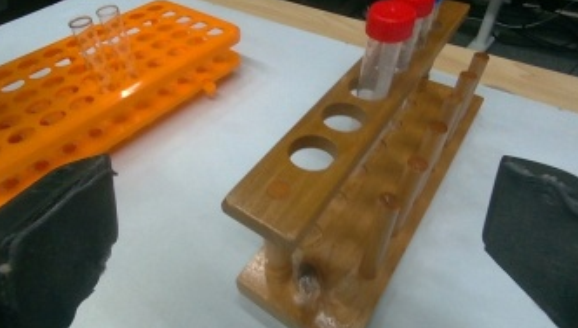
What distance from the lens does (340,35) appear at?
46.5cm

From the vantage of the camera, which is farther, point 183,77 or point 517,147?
point 183,77

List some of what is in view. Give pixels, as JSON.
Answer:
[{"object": "wooden rack", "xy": [354, 184]}]

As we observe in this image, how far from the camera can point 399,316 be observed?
0.683 ft

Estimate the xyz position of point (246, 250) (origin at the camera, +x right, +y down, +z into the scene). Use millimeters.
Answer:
(-27, 53, 234)

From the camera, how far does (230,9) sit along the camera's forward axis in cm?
47.7

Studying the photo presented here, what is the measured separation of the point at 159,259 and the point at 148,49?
0.18 metres

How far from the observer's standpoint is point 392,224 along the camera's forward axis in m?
0.17

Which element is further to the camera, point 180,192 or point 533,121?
point 533,121

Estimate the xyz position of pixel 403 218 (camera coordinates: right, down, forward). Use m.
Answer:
(0.061, 0.029, 0.209)

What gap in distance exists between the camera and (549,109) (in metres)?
0.33

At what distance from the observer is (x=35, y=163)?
0.25 meters

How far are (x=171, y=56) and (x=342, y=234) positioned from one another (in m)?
0.20

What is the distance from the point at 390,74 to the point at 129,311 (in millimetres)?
188

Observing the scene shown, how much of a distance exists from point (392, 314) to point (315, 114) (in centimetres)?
11.4

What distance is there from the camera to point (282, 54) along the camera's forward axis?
39.5cm

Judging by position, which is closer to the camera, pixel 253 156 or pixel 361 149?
pixel 361 149

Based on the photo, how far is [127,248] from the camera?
23.4 centimetres
